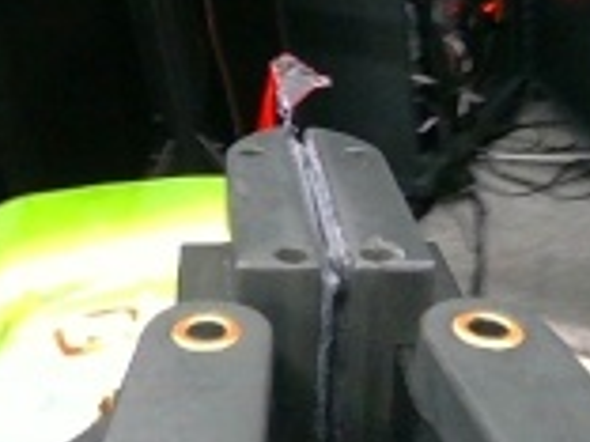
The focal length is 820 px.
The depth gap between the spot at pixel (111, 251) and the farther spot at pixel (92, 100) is 1.19 m.
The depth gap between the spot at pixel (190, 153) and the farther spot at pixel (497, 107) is 0.41 m.
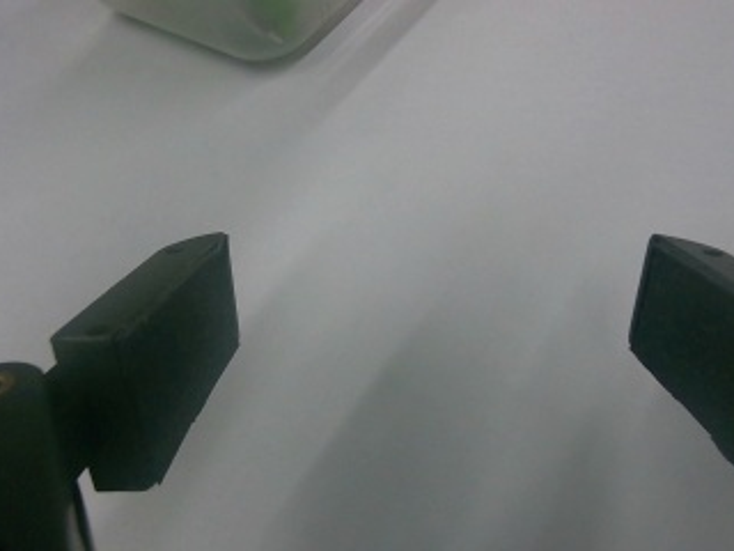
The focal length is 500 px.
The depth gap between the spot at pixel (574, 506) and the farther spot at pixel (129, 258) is 0.06 m.
